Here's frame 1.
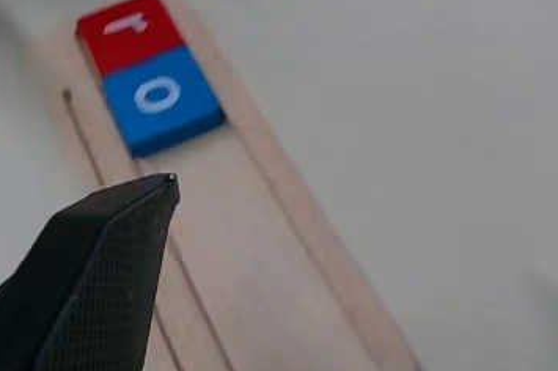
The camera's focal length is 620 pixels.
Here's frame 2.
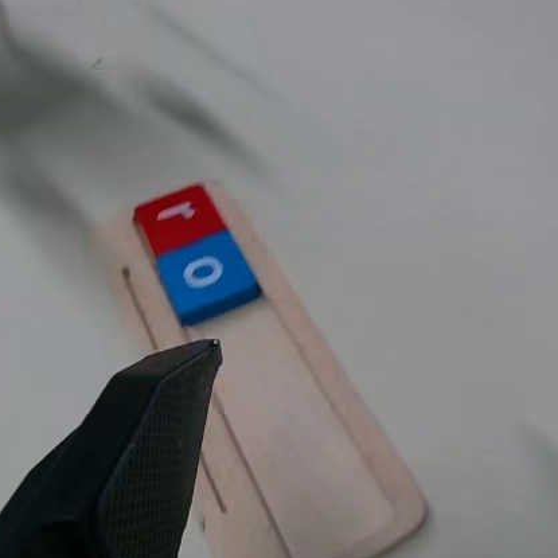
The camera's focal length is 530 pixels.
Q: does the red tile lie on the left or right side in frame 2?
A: Left.
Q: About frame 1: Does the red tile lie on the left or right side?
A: Left.
